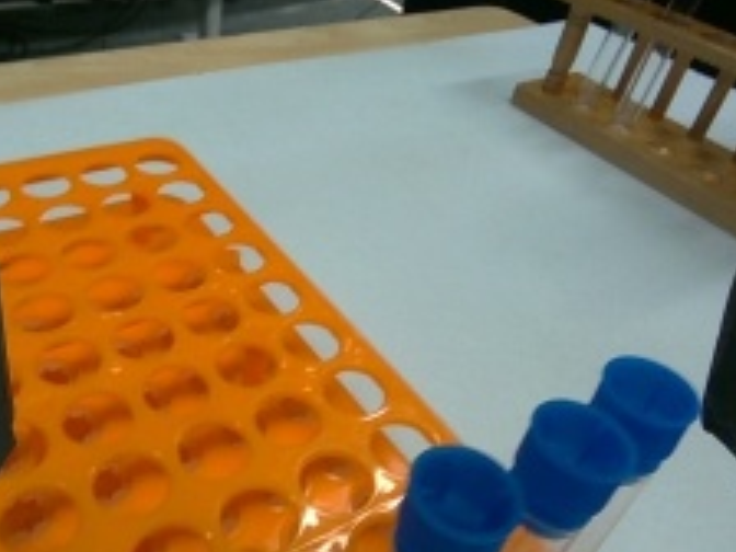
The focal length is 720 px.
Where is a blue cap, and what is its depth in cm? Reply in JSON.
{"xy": [461, 507], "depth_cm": 10.1}
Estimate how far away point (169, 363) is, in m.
0.203
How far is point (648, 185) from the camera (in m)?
0.427
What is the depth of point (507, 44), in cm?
59.5
